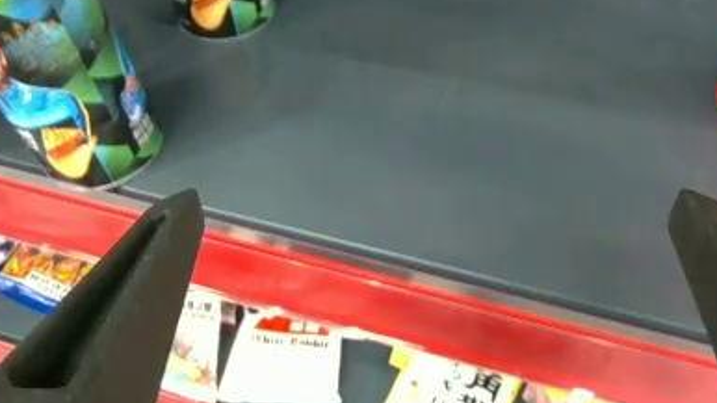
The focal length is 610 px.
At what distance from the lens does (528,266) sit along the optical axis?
29.2 centimetres

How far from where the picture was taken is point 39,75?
0.908ft

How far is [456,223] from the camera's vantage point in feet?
1.019

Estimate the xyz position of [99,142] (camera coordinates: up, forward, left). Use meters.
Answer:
(0.029, 0.318, 0.129)

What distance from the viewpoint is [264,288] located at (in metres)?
0.325

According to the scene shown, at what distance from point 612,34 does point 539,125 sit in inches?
3.91

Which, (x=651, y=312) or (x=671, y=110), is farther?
(x=671, y=110)

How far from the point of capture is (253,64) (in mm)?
401

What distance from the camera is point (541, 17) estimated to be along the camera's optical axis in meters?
0.410

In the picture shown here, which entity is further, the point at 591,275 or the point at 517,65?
the point at 517,65

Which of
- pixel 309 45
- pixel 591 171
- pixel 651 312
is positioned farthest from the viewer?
pixel 309 45

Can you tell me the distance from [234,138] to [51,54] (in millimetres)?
109

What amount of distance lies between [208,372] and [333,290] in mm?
445

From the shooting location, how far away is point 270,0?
0.416m

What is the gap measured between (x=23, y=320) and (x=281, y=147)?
58.5 cm

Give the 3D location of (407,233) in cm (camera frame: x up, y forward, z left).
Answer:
(-1.6, 31.0, -2.5)

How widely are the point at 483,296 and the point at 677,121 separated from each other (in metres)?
0.163

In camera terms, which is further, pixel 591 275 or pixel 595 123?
pixel 595 123

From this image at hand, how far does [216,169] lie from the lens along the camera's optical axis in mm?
346

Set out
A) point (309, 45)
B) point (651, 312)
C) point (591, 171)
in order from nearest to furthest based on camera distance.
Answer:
point (651, 312) → point (591, 171) → point (309, 45)

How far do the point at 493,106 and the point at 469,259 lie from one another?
109mm

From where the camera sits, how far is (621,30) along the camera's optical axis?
397mm

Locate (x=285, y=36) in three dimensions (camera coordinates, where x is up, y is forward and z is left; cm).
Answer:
(10.9, 41.7, 4.8)
